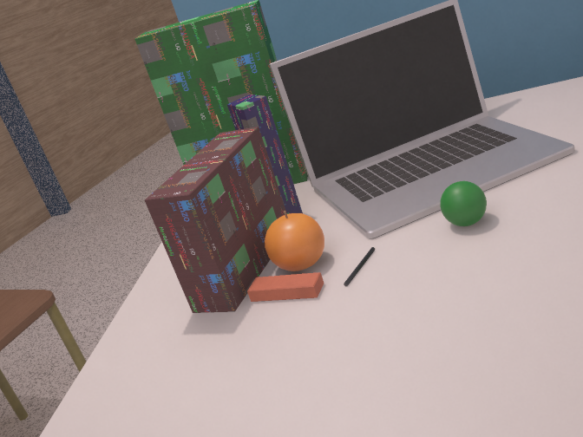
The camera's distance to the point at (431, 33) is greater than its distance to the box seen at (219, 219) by 0.27 meters.
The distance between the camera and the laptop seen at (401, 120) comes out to 1.05 meters.
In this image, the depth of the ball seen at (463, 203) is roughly 0.77 meters.
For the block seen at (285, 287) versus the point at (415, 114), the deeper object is the point at (415, 114).
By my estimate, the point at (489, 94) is 1.32 meters from the camera.
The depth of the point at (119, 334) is 0.82 meters.
